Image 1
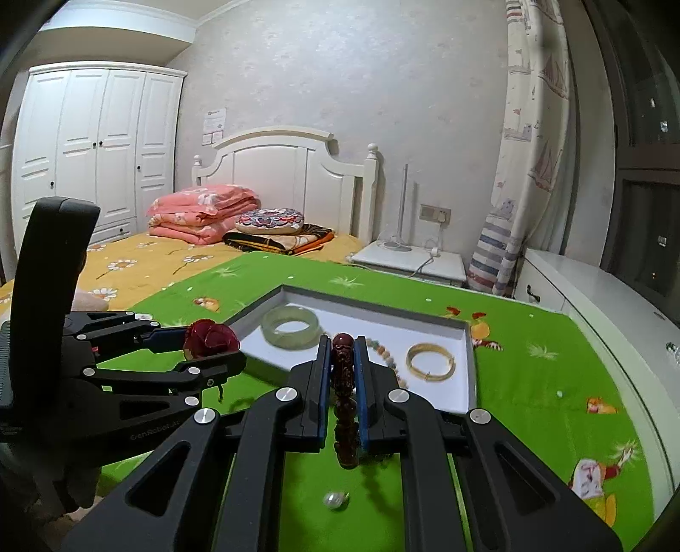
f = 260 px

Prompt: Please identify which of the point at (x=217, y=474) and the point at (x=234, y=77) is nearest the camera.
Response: The point at (x=217, y=474).

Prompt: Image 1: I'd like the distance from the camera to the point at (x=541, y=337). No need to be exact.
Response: 35cm.

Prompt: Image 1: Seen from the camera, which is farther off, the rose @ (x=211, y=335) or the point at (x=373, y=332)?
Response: The point at (x=373, y=332).

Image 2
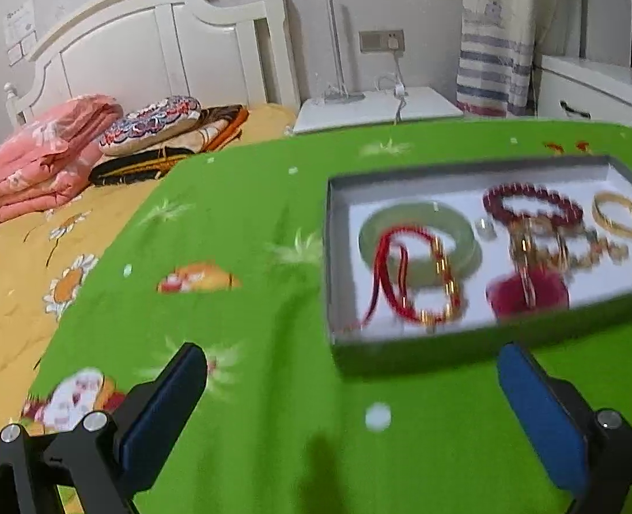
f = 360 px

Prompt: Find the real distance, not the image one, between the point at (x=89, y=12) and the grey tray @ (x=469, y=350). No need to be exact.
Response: 174cm.

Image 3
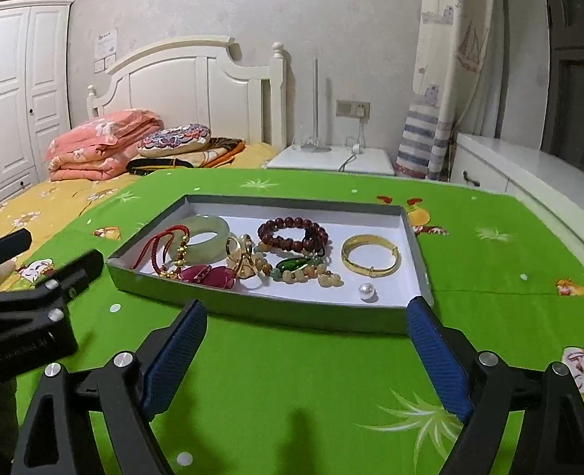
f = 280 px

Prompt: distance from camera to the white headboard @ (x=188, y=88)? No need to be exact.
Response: 137cm.

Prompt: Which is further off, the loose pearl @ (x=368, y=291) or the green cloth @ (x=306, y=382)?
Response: The loose pearl.

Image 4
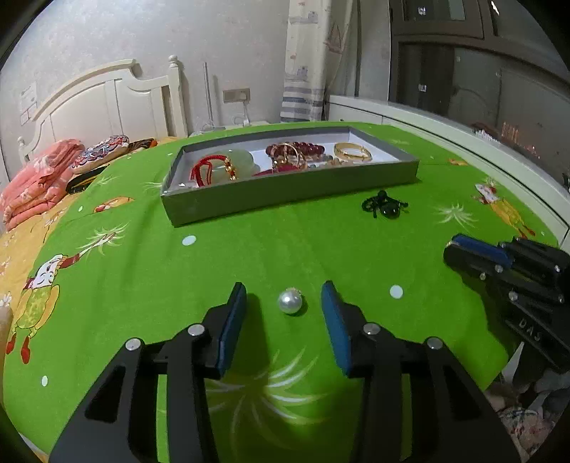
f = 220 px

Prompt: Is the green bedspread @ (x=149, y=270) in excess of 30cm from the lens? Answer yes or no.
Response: No.

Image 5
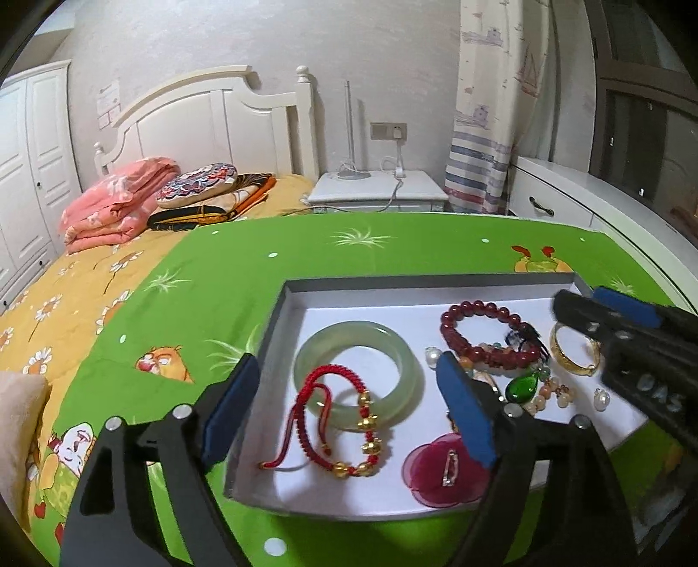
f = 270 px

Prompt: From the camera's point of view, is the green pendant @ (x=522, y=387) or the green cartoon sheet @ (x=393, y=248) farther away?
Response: The green cartoon sheet.

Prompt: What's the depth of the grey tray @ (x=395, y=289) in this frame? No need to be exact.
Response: 22cm.

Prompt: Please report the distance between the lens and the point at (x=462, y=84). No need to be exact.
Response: 76cm.

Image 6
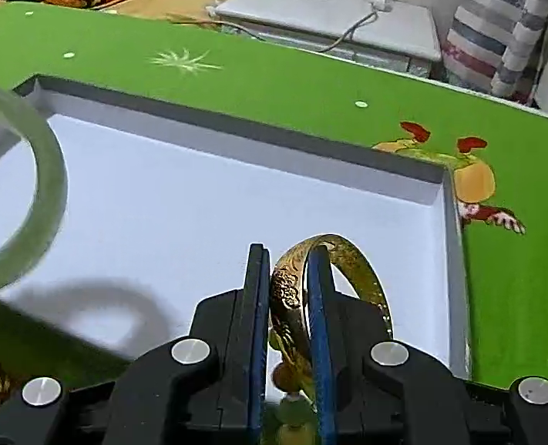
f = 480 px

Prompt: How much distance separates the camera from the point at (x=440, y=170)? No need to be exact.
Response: 28cm.

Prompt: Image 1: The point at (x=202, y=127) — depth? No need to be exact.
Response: 174cm.

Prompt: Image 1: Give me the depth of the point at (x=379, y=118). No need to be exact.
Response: 128cm.

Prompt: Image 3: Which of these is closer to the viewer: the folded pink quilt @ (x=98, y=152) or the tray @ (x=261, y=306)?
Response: The tray.

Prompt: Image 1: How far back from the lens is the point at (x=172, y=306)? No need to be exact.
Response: 38cm.

